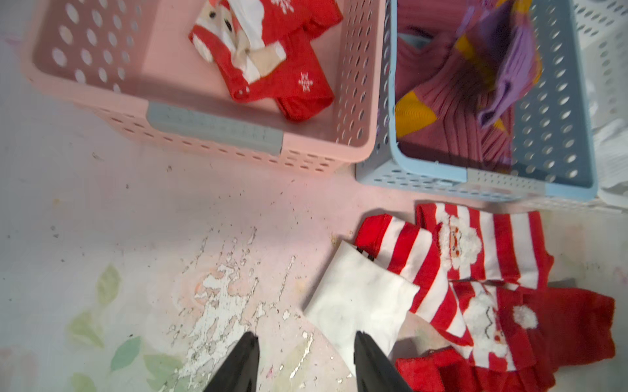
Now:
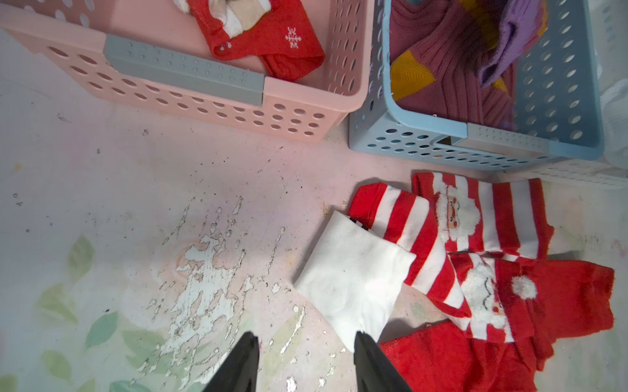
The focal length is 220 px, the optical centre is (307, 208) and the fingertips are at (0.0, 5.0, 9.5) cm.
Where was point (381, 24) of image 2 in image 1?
[387, 75]
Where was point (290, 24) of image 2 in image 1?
[303, 70]
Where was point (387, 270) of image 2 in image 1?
[392, 301]
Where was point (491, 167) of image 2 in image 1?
[492, 198]
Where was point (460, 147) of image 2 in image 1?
[460, 187]
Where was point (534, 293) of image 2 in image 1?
[534, 323]
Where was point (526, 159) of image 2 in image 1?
[524, 196]
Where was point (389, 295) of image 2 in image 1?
[394, 324]
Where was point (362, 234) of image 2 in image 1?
[368, 265]
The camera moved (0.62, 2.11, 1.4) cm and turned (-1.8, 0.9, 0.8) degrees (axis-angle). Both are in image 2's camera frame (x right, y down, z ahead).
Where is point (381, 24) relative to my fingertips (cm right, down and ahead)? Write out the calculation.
Match in image 1: (387, 75)
Lens distortion: small
Without the rotation = (387, 75) rotated by (1.8, -0.9, -0.8) degrees = (383, 65)
Shift in y = 65 - 24 = 41 px
Pixels from centre = 65 - 208 = -143 px
Depth = (focal length × move down - pixels from centre × move ahead) / shift = (220 × 2.11 - (-143) × 1.4) / 41 = (464.2 - (-200.2)) / 41 = 664.4 / 41 = 16.2 cm
Right of the camera ≈ 5.5 cm
Down from the camera ≈ -12.8 cm
From the fingertips = (right, down, depth) - fingertips = (5.5, -12.8, 16.2) - (0.0, 5.0, 9.5) = (5.5, -17.8, 6.7) cm
If I closed now, would that point be between the fingertips? no
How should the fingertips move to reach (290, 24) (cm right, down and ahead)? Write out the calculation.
Match in image 1: (303, 70)
Lens distortion: small
Without the rotation = (303, 70) rotated by (1.8, -0.9, -0.8) degrees = (297, 60)
Shift in y = 60 - 24 = 36 px
Pixels from centre = 60 - 208 = -148 px
Depth = (focal length × move down - pixels from centre × move ahead) / shift = (220 × 2.11 - (-148) × 1.4) / 36 = (464.2 - (-207.2)) / 36 = 671.4 / 36 = 18.6 cm
Right of the camera ≈ -1.4 cm
Down from the camera ≈ -14.6 cm
From the fingertips = (right, down, depth) - fingertips = (-1.4, -14.6, 18.6) - (0.0, 5.0, 9.5) = (-1.4, -19.6, 9.1) cm
If I closed now, would that point be between the fingertips? no
